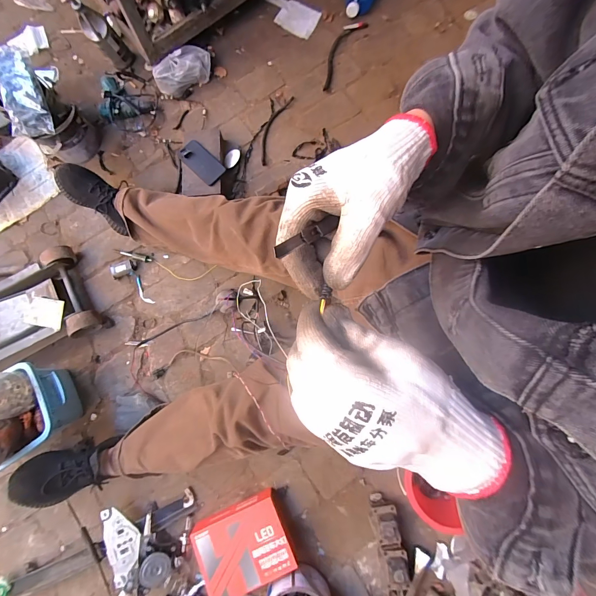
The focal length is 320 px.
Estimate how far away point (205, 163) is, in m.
0.950
